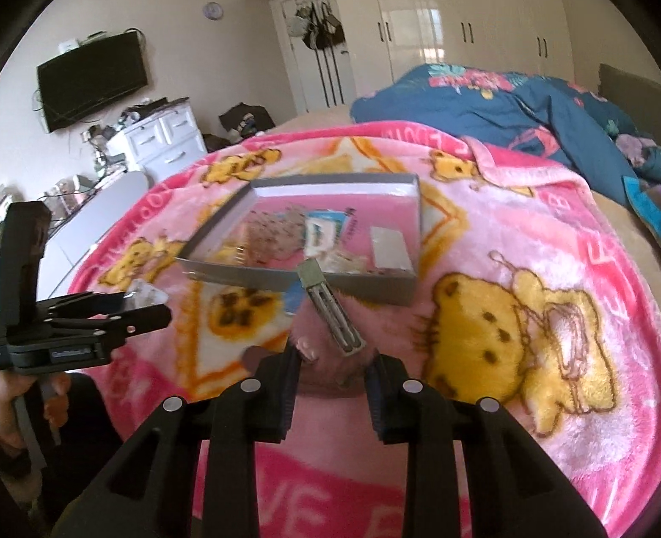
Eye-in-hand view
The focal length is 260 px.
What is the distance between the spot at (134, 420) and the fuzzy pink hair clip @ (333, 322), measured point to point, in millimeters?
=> 250 millimeters
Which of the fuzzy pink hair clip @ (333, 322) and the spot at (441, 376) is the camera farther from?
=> The spot at (441, 376)
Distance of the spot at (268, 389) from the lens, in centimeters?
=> 7.5 centimeters
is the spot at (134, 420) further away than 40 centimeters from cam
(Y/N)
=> N
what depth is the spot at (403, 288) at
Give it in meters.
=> 0.228 meters
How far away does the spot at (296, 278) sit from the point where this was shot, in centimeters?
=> 25.2 centimeters
